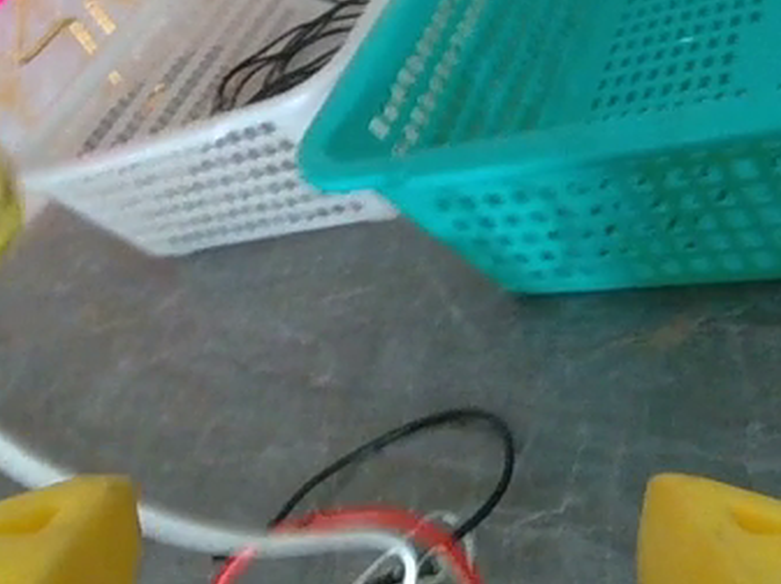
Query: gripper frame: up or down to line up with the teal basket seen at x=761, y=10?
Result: down
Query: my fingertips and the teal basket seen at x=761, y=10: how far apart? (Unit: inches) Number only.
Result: 15.9
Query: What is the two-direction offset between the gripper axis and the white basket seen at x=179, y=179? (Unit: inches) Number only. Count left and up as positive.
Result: 4.1, -4.9
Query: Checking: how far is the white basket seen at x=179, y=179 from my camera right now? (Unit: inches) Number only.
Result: 17.8
